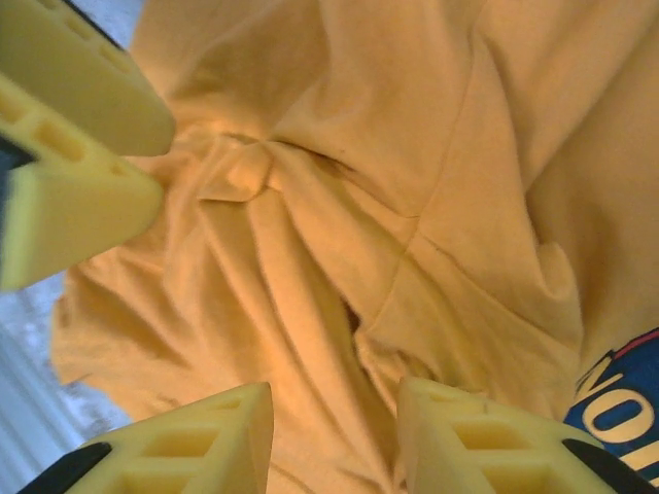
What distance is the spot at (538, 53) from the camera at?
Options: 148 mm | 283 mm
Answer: 148 mm
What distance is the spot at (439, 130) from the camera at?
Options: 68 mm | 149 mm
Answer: 149 mm
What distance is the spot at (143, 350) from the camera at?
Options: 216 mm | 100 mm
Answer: 216 mm
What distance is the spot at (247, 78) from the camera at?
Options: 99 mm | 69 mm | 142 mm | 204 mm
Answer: 204 mm
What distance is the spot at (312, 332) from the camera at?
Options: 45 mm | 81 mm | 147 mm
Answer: 147 mm
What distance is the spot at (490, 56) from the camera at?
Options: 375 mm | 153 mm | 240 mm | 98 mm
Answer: 153 mm
